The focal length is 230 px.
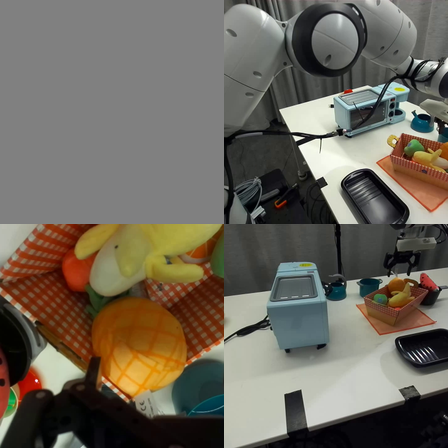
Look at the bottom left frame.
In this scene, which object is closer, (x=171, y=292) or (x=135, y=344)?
(x=135, y=344)

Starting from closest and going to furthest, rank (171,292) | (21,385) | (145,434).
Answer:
1. (145,434)
2. (171,292)
3. (21,385)

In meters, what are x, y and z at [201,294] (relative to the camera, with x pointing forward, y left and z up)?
(0.267, -0.105, 0.049)

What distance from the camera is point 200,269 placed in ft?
0.59

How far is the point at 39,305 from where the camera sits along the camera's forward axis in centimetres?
22.1

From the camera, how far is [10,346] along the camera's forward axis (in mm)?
259

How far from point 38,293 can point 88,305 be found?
0.06 meters

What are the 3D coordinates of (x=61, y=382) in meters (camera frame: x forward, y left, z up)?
(0.365, 0.080, -0.075)

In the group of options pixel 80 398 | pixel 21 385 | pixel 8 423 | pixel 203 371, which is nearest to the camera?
pixel 80 398

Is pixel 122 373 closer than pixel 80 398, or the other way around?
pixel 80 398

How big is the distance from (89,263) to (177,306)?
0.13 metres

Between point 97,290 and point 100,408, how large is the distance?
0.13 metres

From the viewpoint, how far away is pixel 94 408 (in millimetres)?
95

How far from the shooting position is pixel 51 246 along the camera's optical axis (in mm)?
207

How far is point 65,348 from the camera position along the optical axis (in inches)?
8.02

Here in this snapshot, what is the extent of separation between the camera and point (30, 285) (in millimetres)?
226

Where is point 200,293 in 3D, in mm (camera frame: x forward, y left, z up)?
(269, -105, 51)

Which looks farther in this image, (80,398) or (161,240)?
(161,240)

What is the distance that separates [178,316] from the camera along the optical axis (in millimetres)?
270

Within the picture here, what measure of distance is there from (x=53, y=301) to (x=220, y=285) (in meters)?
0.18

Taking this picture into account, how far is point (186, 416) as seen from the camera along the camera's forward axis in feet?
0.32

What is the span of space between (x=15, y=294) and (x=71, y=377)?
0.601 feet

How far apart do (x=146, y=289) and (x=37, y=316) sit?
0.427ft
